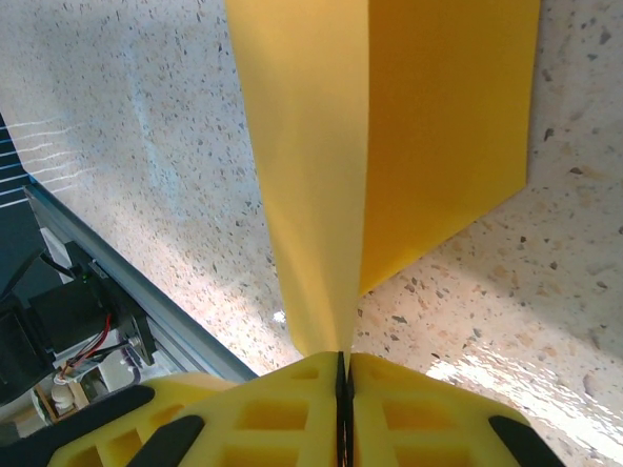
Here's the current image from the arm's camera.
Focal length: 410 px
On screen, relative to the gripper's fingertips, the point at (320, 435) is lower.
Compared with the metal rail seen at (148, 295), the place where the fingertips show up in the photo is lower.
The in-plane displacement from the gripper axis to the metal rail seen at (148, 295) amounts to 163 millimetres to the left and 139 millimetres down.
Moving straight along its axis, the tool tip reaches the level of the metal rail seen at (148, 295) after 214 millimetres.
